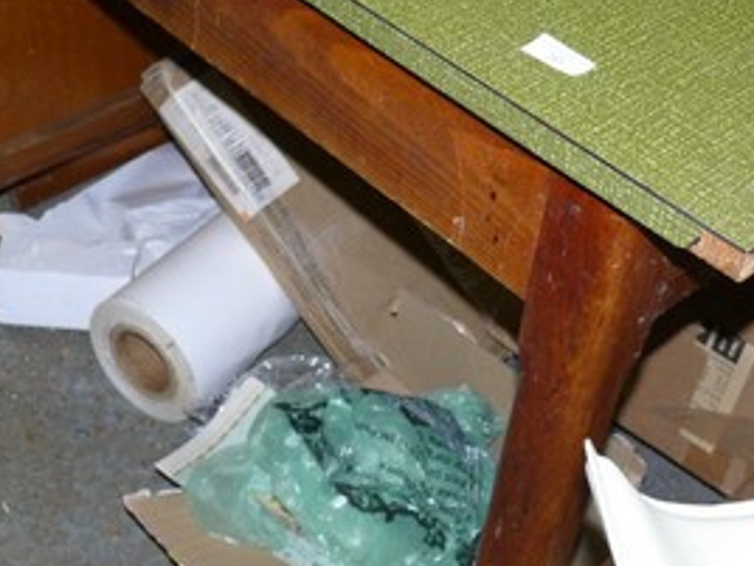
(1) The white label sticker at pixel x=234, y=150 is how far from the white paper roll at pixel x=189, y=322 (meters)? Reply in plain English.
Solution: Looks like 0.19m.
